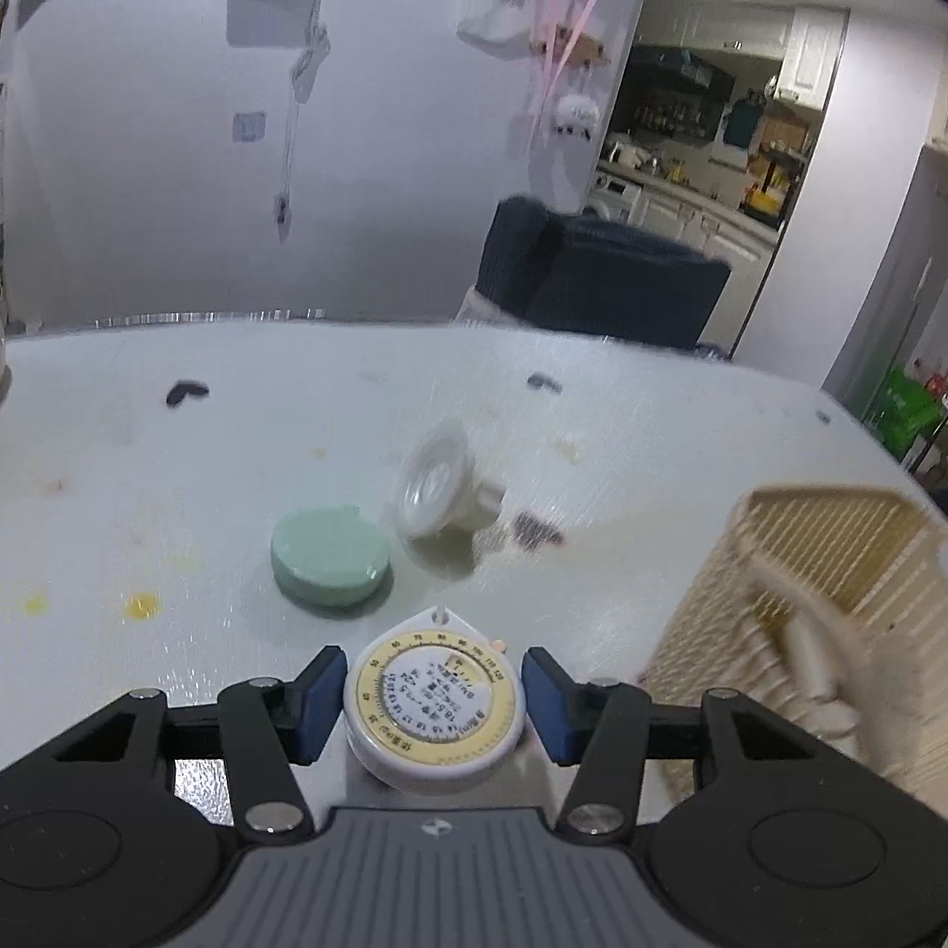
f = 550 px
In top-left-origin pixel coordinates, is the y of the dial tape minus the y of the suction cup positive or negative?
Answer: positive
If someone denied that the suction cup is nearer the camera than the dial tape, would they be wrong or right?
Answer: right
For a person standing where the camera is and facing the same way, which hand, right or left, is nearer to the green disc?
Answer: left
